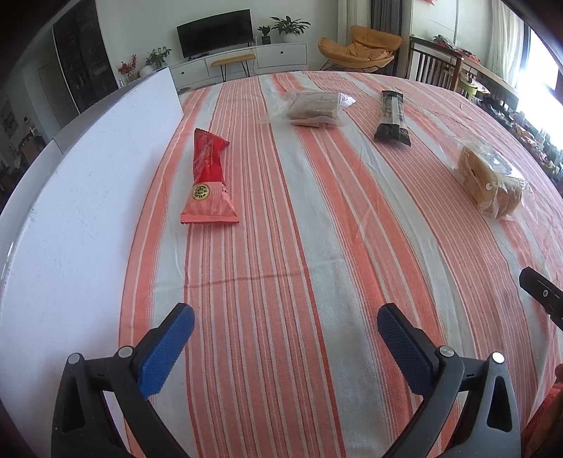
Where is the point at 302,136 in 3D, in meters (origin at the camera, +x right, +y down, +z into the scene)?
(0.020, -0.118, 0.220)

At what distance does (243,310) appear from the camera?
124 mm

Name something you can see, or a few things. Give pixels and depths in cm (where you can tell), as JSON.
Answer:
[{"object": "dark bar", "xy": [391, 118], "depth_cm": 22.3}, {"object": "bread", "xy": [491, 183]}, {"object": "white board", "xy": [81, 197]}, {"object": "red pack", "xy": [208, 178], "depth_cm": 15.3}]

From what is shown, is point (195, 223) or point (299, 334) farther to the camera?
point (195, 223)

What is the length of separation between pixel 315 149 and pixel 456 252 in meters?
0.164

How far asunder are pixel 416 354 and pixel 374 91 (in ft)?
1.439

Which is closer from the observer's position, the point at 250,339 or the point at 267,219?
the point at 250,339

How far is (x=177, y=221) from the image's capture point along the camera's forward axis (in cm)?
16.6

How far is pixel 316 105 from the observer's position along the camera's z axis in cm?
22.7

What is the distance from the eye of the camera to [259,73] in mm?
1971

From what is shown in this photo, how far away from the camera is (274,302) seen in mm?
126

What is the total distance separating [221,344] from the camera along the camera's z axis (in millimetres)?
113

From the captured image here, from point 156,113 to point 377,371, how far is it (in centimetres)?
33.0

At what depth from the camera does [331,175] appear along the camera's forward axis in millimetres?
181

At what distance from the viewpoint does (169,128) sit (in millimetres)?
244

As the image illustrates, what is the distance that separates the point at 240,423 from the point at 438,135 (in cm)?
38.5

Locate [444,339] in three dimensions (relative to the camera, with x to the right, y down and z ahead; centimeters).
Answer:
(10.3, 6.2, 10.0)

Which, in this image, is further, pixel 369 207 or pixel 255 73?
pixel 255 73
